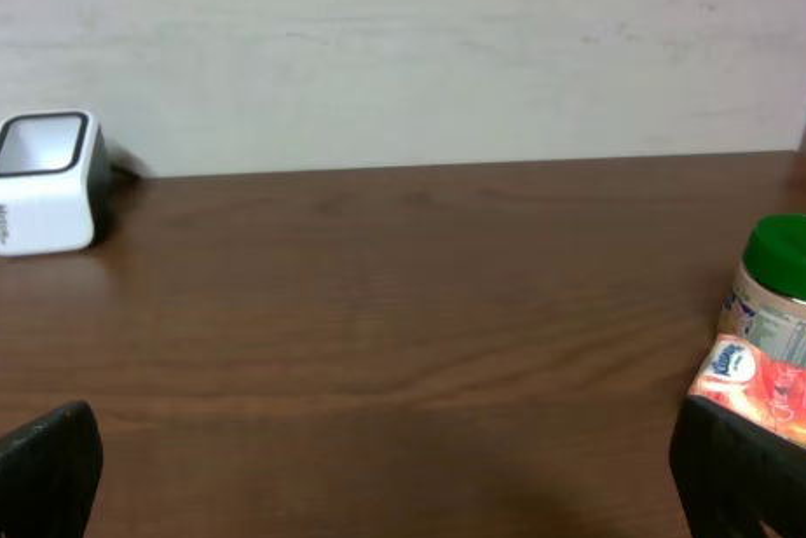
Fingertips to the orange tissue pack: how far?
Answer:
Approx. 30 centimetres.
